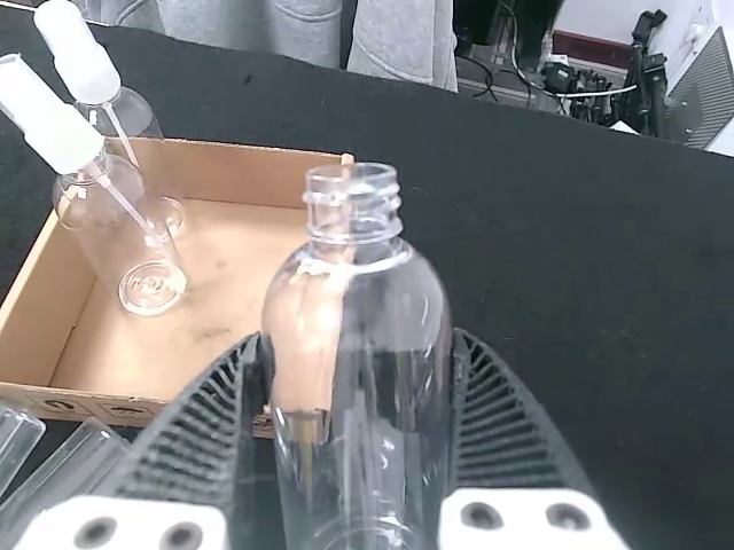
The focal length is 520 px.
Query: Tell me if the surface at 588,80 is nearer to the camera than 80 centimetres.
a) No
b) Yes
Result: a)
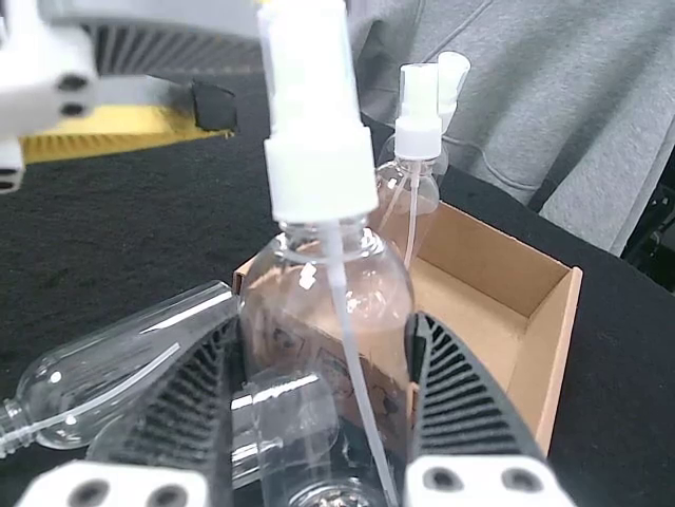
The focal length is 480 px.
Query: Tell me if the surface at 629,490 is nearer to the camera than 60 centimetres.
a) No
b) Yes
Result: b)
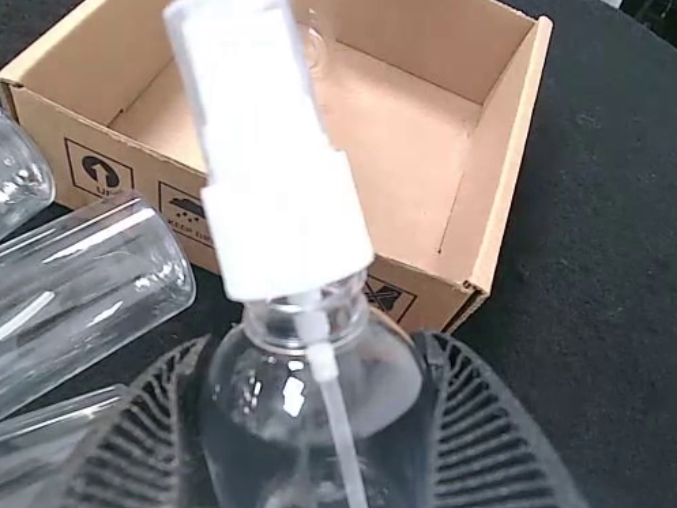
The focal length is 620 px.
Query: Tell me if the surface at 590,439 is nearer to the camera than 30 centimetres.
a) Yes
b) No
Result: a)
